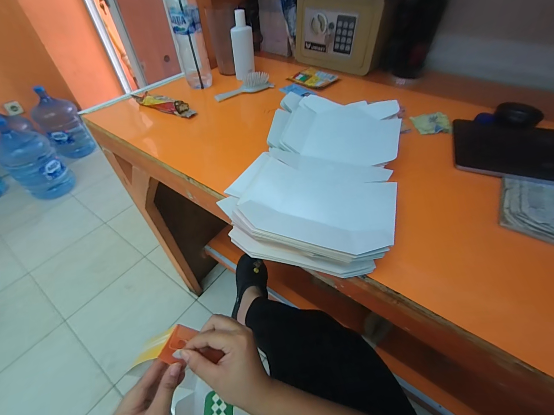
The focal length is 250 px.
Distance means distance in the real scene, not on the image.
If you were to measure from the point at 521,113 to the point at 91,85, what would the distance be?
2.264m

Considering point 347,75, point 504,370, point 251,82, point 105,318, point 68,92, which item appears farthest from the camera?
point 68,92

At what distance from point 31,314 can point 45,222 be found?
57.9 cm

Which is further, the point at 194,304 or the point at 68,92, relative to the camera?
the point at 68,92

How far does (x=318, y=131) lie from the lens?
0.439 m

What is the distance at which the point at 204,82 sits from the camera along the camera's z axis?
2.110 feet

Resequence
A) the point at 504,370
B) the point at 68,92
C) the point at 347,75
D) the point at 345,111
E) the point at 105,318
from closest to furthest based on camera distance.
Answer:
the point at 504,370, the point at 345,111, the point at 347,75, the point at 105,318, the point at 68,92

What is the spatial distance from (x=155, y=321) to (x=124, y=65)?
1843mm

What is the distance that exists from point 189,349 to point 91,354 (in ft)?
3.315

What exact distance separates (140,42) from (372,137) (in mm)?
2366

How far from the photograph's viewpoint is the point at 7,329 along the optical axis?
104.2 centimetres

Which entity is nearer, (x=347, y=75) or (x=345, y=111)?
(x=345, y=111)

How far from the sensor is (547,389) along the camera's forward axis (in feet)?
0.754

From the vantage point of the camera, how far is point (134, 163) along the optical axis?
0.527 meters

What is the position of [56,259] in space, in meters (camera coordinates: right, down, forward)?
(-1.124, 0.264, 1.287)

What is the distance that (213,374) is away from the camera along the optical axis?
0.280m

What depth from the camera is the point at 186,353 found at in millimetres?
294

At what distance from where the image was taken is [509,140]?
0.538m

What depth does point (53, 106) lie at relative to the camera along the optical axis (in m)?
1.662

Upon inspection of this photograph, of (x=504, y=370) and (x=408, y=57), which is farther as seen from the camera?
(x=408, y=57)

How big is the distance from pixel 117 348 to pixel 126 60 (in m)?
1.924

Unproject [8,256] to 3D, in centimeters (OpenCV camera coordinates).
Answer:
(-139.9, 25.5, 131.6)

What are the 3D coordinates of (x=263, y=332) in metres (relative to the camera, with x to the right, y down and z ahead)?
(-0.034, 0.317, 0.639)
